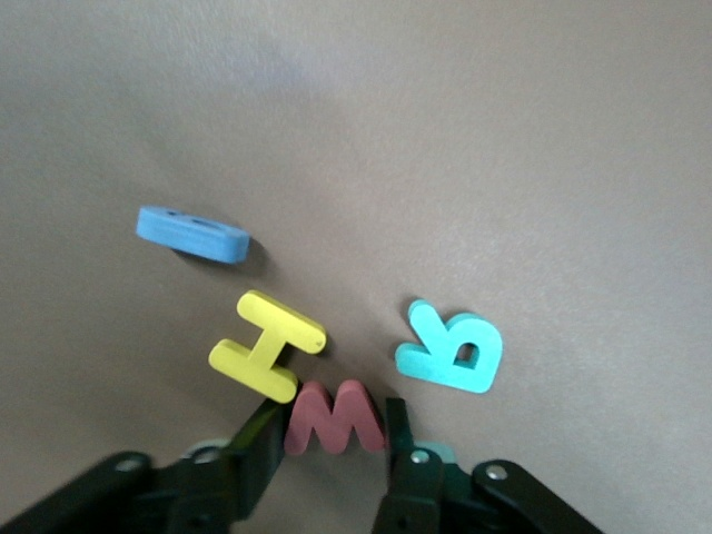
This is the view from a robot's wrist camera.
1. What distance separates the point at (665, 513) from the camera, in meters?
0.163 meters
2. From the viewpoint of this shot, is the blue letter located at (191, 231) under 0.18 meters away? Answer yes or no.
yes
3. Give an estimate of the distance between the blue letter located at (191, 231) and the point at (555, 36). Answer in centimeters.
12.6 centimeters
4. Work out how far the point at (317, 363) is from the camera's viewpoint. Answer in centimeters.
14.9 centimeters
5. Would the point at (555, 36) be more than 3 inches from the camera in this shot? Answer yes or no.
yes
